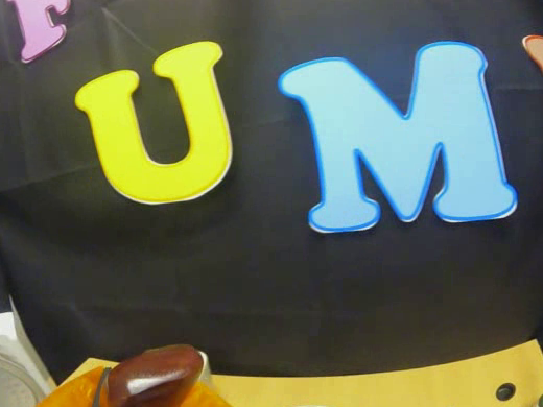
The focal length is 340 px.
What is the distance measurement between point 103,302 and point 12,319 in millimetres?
448

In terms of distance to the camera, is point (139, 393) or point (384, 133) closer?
point (139, 393)

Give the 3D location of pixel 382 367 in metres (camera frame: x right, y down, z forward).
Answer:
(0.256, 0.338, 0.564)

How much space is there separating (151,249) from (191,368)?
1.827ft

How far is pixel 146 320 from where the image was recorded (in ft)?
2.091

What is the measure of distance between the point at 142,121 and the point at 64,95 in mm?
206

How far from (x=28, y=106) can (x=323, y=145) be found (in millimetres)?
637

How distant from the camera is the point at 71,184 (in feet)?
1.980

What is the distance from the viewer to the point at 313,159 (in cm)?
51.3

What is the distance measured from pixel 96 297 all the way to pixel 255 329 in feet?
1.216

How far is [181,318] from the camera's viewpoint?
622 millimetres

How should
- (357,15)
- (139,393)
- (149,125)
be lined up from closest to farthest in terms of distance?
(139,393) → (357,15) → (149,125)

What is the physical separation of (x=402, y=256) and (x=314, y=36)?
0.399 m

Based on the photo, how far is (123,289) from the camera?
63.1cm

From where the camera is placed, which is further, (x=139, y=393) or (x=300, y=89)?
(x=300, y=89)

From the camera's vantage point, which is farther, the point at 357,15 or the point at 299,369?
the point at 299,369

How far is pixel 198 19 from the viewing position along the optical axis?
49.4cm

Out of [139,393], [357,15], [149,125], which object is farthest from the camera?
[149,125]

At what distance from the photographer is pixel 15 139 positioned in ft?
1.975

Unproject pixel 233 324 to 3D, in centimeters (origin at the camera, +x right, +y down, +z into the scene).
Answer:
(-6.0, 26.0, 60.3)

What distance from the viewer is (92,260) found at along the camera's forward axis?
2.071 ft

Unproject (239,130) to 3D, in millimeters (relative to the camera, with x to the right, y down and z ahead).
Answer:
(-45, -131, 527)

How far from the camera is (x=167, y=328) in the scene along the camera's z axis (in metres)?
0.633
